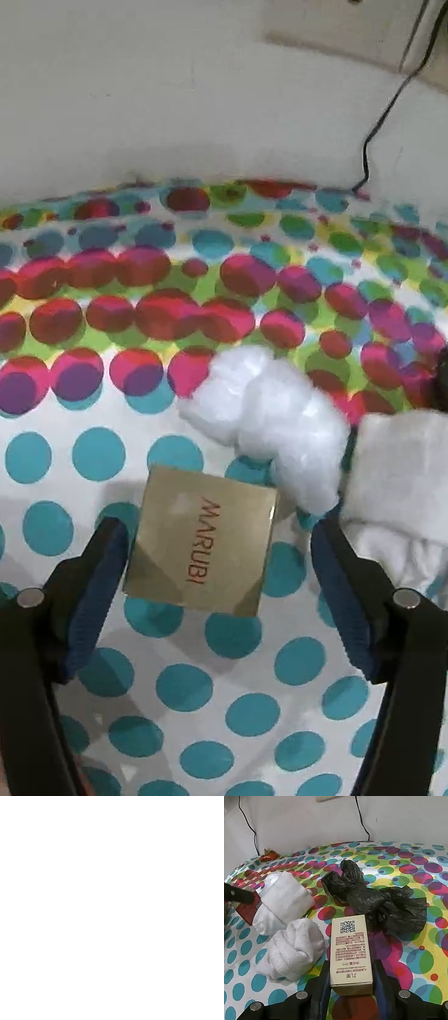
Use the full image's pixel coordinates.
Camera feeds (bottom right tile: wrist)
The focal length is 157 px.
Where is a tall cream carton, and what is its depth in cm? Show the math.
Position in the image: (351, 953)
Endpoints: (330, 957), (370, 954)
Apparent size = sqrt((370 - 330)^2 + (957 - 954)^2) = 40 px
True size ≈ 2.8 cm
Depth = focal length * true size / apparent size = 157 * 2.8 / 40 = 11.0 cm
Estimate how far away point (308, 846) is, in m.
0.360
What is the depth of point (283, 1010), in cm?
6.3
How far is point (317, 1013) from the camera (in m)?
0.068
